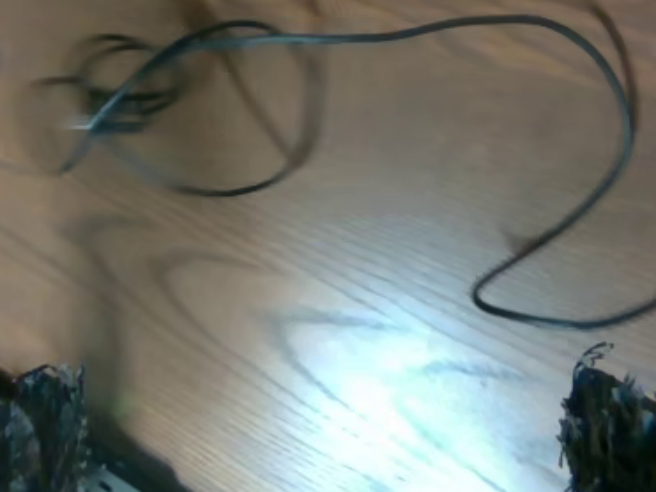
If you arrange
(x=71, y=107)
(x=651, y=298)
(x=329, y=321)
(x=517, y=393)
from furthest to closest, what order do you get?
(x=71, y=107) → (x=329, y=321) → (x=517, y=393) → (x=651, y=298)

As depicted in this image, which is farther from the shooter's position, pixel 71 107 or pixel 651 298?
pixel 71 107

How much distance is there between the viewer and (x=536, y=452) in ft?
1.211

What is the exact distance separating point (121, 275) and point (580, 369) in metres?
0.359

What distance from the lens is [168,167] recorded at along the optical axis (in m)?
0.459

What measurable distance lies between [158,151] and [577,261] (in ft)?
1.053

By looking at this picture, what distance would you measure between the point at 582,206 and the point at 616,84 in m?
0.072

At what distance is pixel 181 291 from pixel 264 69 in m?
0.188

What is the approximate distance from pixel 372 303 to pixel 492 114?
0.149m

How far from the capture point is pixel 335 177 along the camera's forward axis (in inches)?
15.95

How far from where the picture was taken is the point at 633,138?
1.084 feet

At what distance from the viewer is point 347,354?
1.356ft

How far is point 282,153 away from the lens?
0.419 meters

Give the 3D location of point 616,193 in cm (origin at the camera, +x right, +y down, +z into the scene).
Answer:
(16.8, -3.1, 33.9)

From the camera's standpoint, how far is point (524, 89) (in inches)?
13.89

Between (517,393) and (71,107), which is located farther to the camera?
(71,107)

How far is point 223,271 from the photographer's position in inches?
17.61

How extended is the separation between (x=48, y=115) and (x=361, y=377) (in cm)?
36.1

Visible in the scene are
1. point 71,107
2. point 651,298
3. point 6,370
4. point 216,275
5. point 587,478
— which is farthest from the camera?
point 6,370

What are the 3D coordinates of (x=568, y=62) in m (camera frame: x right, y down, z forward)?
(0.143, -0.110, 0.342)

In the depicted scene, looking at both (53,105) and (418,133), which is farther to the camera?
(53,105)

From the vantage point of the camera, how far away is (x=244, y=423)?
452mm

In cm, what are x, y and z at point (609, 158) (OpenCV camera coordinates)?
(16.4, -5.2, 33.9)
